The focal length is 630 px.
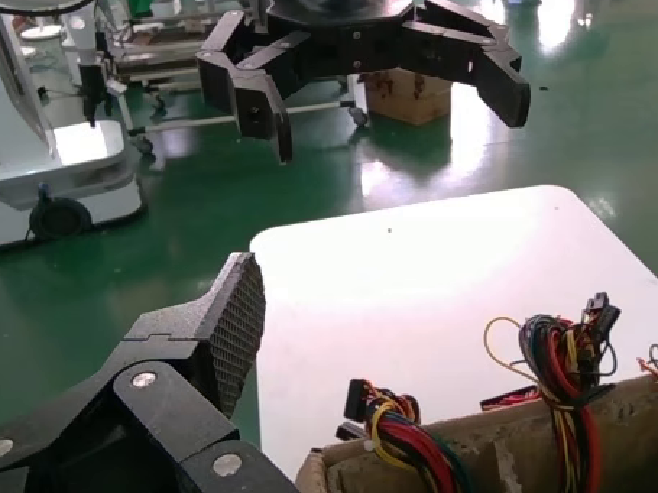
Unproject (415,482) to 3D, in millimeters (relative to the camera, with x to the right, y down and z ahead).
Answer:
(54, 145, 387)

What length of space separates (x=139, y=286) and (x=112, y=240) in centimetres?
31.1

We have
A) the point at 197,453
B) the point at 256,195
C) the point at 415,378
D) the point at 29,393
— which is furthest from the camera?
the point at 256,195

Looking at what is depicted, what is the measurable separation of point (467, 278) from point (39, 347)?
1.284 metres

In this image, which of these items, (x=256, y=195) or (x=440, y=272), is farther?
(x=256, y=195)

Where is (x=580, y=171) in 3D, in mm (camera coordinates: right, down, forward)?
(968, -290, 2317)

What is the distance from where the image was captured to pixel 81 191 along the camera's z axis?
2193mm

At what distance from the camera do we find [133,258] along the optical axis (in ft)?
6.814

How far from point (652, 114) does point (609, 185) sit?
2.298ft

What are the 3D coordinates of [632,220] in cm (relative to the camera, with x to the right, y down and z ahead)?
(103.0, -8.8, 202.0)

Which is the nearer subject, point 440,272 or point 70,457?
point 70,457

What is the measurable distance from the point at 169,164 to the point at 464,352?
205.2cm

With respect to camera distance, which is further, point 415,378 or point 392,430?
point 415,378

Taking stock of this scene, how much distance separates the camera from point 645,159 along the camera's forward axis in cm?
232.8

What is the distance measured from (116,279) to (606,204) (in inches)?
63.99

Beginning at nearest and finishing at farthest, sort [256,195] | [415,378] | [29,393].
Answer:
[415,378] < [29,393] < [256,195]

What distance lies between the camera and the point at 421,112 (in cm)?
281.8

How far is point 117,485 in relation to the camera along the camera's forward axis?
0.105 m

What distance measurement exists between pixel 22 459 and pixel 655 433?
40.8 centimetres

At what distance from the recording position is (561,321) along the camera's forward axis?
1.268 feet

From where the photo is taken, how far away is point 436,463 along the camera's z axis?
367 mm

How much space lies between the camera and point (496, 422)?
0.386m

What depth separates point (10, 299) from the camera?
1952mm
